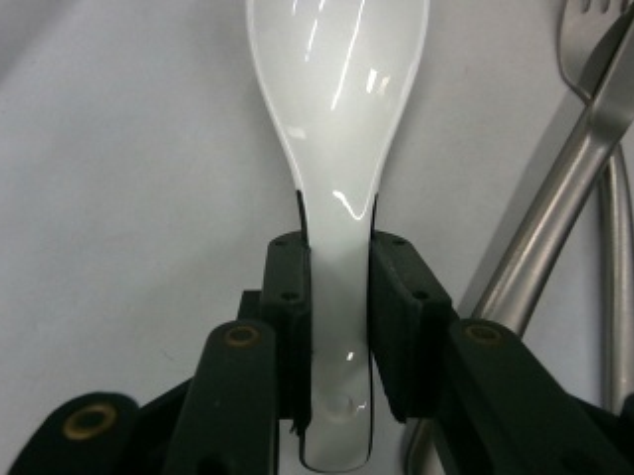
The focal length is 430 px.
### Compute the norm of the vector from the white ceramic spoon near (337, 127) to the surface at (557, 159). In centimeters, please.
7.5

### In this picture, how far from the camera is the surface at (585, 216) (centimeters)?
12.7

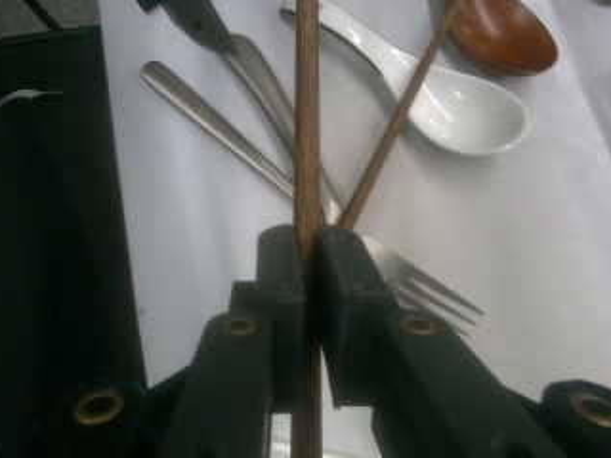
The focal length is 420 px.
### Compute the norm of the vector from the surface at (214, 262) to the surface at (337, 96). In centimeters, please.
10.2

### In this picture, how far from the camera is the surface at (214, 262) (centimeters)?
18.4

